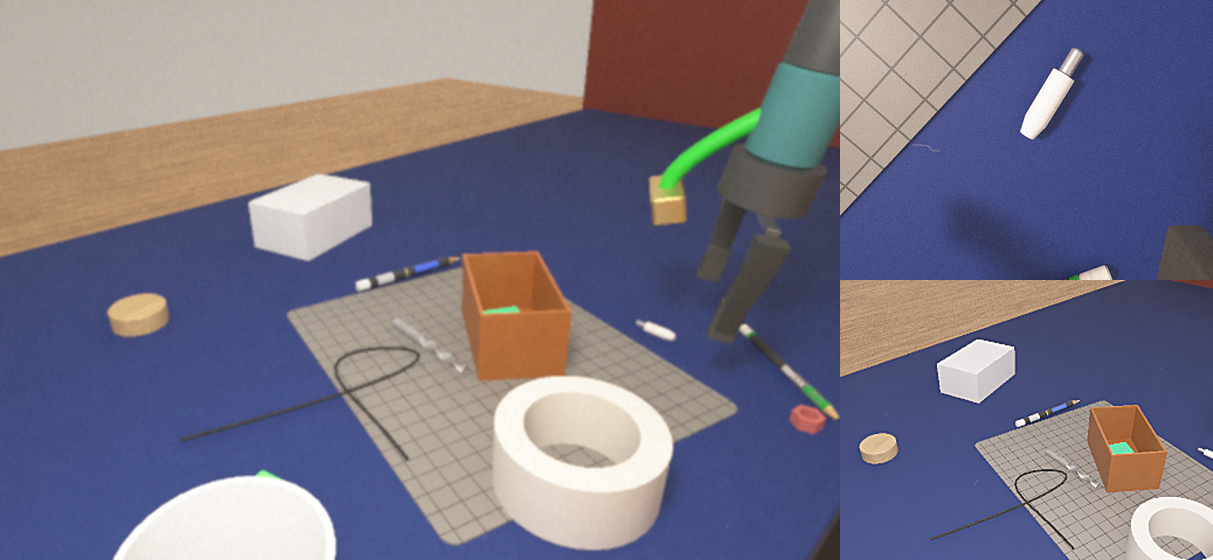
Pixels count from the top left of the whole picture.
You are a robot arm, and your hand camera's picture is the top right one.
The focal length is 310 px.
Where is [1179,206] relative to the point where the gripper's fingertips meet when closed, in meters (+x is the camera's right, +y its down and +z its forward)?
(0.081, -0.001, 0.054)

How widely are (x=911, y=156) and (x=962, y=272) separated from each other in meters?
0.060

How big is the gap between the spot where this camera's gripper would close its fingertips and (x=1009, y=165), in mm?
51

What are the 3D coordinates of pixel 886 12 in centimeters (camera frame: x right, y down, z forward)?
(-5.4, -4.9, 11.8)

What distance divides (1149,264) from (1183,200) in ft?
0.115

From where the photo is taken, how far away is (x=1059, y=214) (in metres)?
0.140

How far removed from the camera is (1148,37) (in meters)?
0.125

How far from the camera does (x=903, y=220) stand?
5.42 inches

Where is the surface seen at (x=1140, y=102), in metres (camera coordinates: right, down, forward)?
(0.048, -0.016, 0.130)

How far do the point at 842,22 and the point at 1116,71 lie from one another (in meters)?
0.109

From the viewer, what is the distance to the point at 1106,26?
12.3cm

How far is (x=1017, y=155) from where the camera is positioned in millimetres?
133

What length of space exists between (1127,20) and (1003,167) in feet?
0.258

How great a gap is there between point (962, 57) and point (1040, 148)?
49mm

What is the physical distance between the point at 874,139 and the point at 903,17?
50mm

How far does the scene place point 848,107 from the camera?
12.5 centimetres

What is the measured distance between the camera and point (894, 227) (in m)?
0.138

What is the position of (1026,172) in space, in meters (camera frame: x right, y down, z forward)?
(0.000, 0.014, 0.135)

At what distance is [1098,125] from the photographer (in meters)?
0.132

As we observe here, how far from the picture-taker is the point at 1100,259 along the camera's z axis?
14.5cm
